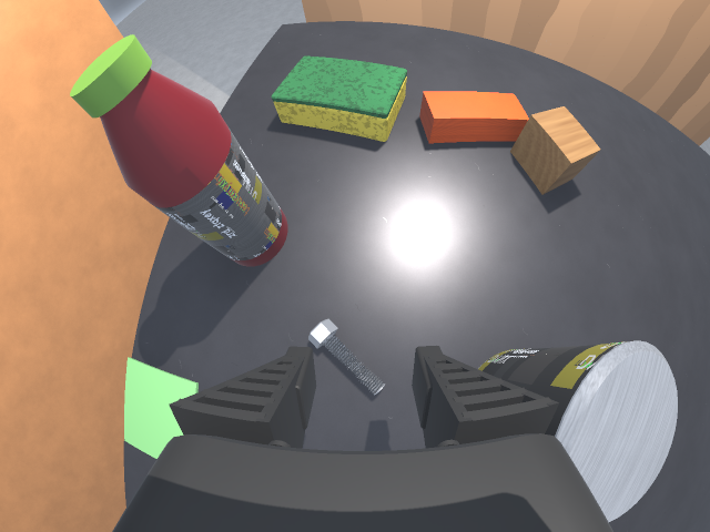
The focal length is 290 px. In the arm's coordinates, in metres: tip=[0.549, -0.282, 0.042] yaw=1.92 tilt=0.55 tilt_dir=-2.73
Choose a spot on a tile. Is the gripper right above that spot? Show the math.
Tile: pixel (152, 406)
Where the gripper would land: (368, 359)
Gap right in the image ≈ -0.167 m
Gap up in the image ≈ -0.051 m
Image right, in the arm's axes = (cos(yaw), sin(yaw)) = (cos(1.92), sin(1.92)) = (-0.342, 0.940)
Image up, in the arm's axes = (-sin(yaw), cos(yaw)) = (-0.940, -0.342)
Move = gap right × image right + gap up × image up = -0.167 × (-0.342, 0.940) + (-0.051) × (-0.940, -0.342) = (0.105, -0.140) m
Target = tip + move = (0.549, -0.282) + (0.105, -0.140) = (0.654, -0.422) m
Length of the move = √(0.105² + (-0.140)²) = 0.175 m
Lined up (within 0.02 m)? 0.175 ≥ 0.02, so no
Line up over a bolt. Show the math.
Bolt: pixel (340, 350)
Where the gripper would land: (368, 359)
Gap right in the image ≈ -0.017 m
Gap up in the image ≈ 0.006 m
Image right, in the arm's axes = (cos(yaw), sin(yaw)) = (cos(1.92), sin(1.92)) = (-0.342, 0.940)
Image up, in the arm's axes = (-sin(yaw), cos(yaw)) = (-0.940, -0.342)
Move = gap right × image right + gap up × image up = -0.017 × (-0.342, 0.940) + 0.006 × (-0.940, -0.342) = (0.000, -0.018) m
Target = tip + move = (0.549, -0.282) + (0.000, -0.018) = (0.549, -0.300) m
Length of the move = √(0.000² + (-0.018)²) = 0.018 m
Lined up already (within 0.02 m)? 0.018 < 0.02, so yes
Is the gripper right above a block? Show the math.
Block: pixel (472, 116)
Where the gripper would land: (368, 359)
Gap right in the image ≈ 0.083 m
Gap up in the image ≈ 0.169 m
Image right, in the arm's axes = (cos(yaw), sin(yaw)) = (cos(1.92), sin(1.92)) = (-0.342, 0.940)
Image up, in the arm's axes = (-sin(yaw), cos(yaw)) = (-0.940, -0.342)
Move = gap right × image right + gap up × image up = 0.083 × (-0.342, 0.940) + 0.169 × (-0.940, -0.342) = (-0.187, 0.020) m
Target = tip + move = (0.549, -0.282) + (-0.187, 0.020) = (0.362, -0.262) m
Length of the move = √((-0.187)² + 0.020²) = 0.188 m
Lined up (within 0.02 m)? 0.188 ≥ 0.02, so no
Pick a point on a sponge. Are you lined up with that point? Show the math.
Sponge: pixel (342, 95)
Where the gripper would land: (368, 359)
Gap right in the image ≈ -0.016 m
Gap up in the image ≈ 0.188 m
Image right, in the arm's axes = (cos(yaw), sin(yaw)) = (cos(1.92), sin(1.92)) = (-0.342, 0.940)
Image up, in the arm's axes = (-sin(yaw), cos(yaw)) = (-0.940, -0.342)
Move = gap right × image right + gap up × image up = -0.016 × (-0.342, 0.940) + 0.188 × (-0.940, -0.342) = (-0.171, -0.079) m
Target = tip + move = (0.549, -0.282) + (-0.171, -0.079) = (0.378, -0.361) m
Length of the move = √((-0.171)² + (-0.079)²) = 0.188 m
Lined up (within 0.02 m)? 0.188 ≥ 0.02, so no
